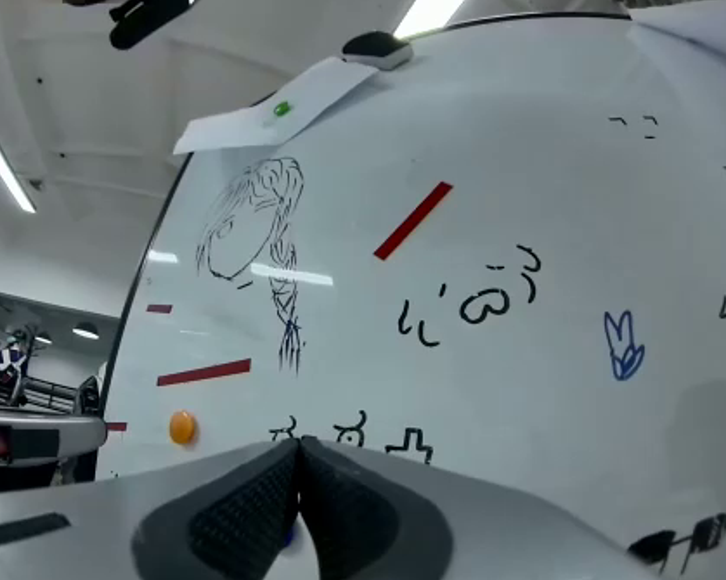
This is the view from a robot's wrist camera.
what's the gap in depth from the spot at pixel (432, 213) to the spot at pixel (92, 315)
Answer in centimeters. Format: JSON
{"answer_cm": 244.7}
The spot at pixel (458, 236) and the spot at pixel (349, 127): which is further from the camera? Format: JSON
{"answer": "spot at pixel (349, 127)"}
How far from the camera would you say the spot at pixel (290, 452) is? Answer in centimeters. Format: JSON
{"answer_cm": 8.7}
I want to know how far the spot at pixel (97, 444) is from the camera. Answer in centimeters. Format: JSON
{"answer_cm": 10.3}
